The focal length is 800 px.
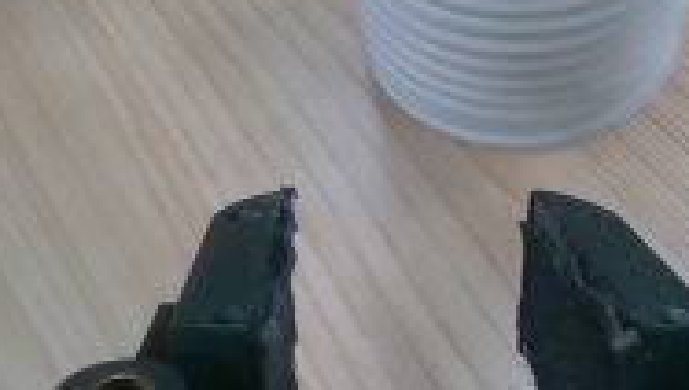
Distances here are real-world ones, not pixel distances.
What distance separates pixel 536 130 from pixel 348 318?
0.184 feet

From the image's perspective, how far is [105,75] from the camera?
0.677 ft

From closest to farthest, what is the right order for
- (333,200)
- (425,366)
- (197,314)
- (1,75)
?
(197,314)
(425,366)
(333,200)
(1,75)

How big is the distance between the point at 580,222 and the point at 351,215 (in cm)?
8.9

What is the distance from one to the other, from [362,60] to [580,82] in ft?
0.186

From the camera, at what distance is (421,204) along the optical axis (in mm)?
174

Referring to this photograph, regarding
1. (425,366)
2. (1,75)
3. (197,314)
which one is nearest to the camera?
(197,314)

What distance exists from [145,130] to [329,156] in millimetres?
47

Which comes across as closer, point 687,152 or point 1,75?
point 687,152

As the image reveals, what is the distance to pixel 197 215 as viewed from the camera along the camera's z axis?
0.181 m

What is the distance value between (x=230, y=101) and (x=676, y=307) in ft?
0.458

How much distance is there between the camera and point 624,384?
2.85 inches

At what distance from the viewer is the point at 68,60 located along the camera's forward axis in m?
0.211

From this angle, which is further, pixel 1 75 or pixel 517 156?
pixel 1 75

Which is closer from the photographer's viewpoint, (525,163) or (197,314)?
(197,314)

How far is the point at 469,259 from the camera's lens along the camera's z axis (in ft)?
0.543

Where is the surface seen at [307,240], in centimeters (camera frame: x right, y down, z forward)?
(-0.8, 1.0, 17.4)

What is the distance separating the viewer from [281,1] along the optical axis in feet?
0.685

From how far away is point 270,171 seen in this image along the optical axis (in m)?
0.184

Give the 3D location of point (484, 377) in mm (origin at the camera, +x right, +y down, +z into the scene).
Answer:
(27, 35, 153)

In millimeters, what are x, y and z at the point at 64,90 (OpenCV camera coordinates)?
(-72, -27, 206)

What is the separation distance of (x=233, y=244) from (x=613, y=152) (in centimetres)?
11.1

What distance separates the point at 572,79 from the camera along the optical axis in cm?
15.7
